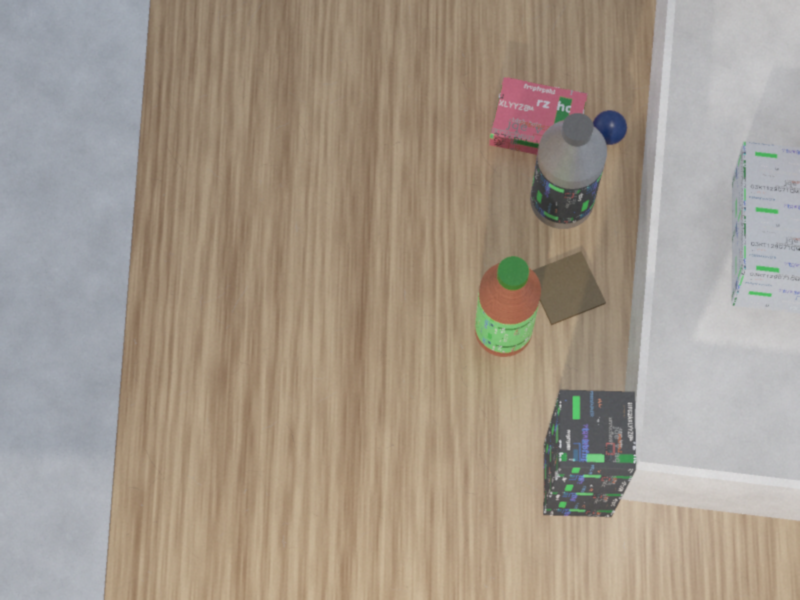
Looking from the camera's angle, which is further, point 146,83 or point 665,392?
point 146,83

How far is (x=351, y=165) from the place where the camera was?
1.81 meters

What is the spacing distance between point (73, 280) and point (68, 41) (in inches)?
16.96

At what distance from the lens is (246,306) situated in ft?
5.78

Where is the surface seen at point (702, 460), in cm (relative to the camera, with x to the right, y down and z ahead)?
(30.5, 16.2, 169.9)

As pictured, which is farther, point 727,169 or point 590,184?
point 727,169

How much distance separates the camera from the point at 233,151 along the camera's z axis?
1.82 metres

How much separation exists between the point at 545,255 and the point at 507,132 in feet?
0.45

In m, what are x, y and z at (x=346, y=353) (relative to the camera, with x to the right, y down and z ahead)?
(-0.055, 0.055, 1.742)

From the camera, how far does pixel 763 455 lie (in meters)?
1.70

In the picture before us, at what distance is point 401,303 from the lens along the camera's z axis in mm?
1761

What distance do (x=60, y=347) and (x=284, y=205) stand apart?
956 mm

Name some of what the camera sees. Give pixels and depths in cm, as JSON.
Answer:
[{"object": "bottle", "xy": [507, 307], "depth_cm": 161.9}]

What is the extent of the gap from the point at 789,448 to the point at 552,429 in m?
0.27

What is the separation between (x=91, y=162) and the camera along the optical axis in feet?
9.04

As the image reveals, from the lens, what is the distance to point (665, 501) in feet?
5.50

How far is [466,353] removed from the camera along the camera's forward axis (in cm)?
174.2
